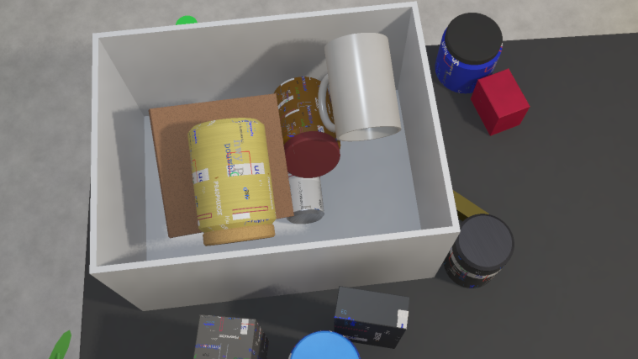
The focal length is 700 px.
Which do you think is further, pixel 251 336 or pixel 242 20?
pixel 242 20

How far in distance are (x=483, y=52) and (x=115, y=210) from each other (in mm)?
539

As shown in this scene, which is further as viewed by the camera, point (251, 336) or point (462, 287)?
point (462, 287)

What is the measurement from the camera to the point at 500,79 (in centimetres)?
99.7

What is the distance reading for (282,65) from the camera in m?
0.959

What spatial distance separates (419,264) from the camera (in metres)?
0.878

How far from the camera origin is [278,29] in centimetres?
87.7

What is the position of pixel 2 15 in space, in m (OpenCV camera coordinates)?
(-0.911, -0.472, 2.023)

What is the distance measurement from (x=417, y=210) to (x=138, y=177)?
0.395 meters

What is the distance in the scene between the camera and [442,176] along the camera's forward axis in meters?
0.785

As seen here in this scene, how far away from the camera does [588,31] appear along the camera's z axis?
6.438 ft

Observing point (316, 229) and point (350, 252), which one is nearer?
point (350, 252)

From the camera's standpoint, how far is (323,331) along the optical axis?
2.597 ft

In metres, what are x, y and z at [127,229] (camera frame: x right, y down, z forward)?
(-0.243, 0.063, 0.892)

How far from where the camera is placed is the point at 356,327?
81.3 cm

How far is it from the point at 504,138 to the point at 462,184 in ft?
0.328

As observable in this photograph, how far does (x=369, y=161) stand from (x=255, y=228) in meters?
0.313
